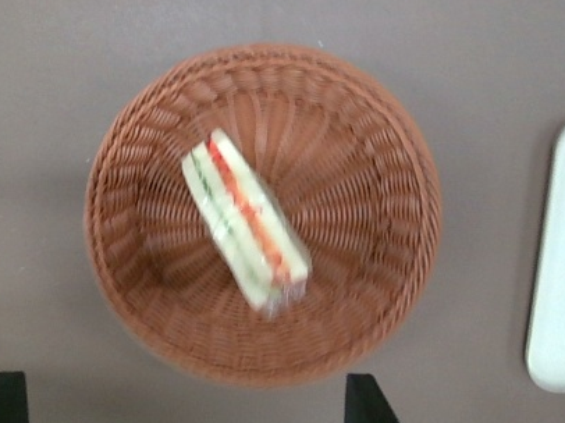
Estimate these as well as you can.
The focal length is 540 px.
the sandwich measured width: 5 centimetres
